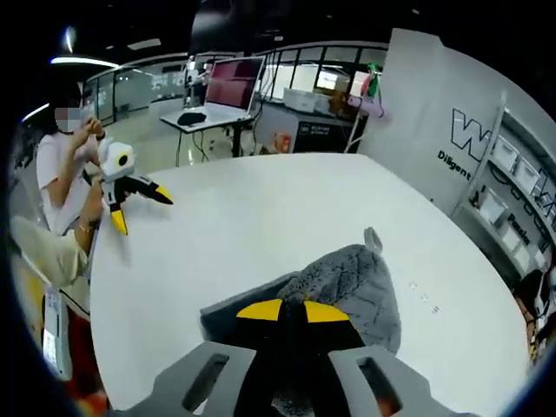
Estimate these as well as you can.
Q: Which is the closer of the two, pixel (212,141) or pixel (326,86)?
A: Pixel (212,141)
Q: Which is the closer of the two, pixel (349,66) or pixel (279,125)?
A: Pixel (279,125)
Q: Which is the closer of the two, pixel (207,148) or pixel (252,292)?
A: Pixel (252,292)
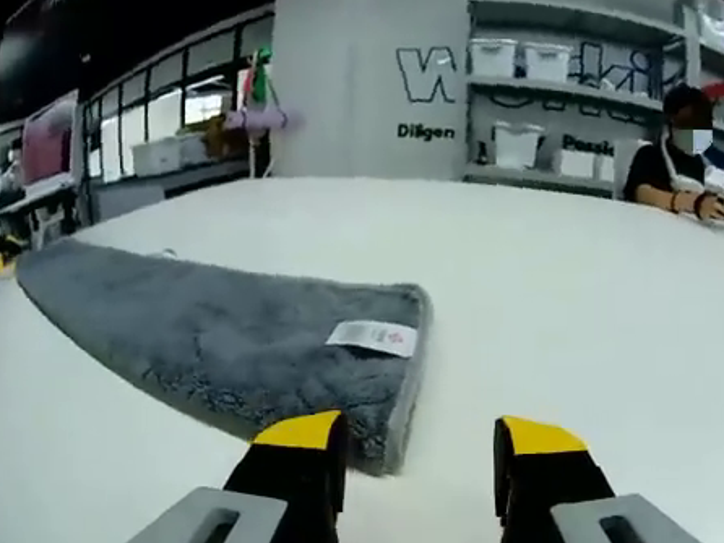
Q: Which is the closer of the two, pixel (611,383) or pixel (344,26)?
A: Pixel (611,383)
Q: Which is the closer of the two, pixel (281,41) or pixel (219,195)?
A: Pixel (219,195)
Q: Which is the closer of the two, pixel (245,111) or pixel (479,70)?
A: Pixel (479,70)
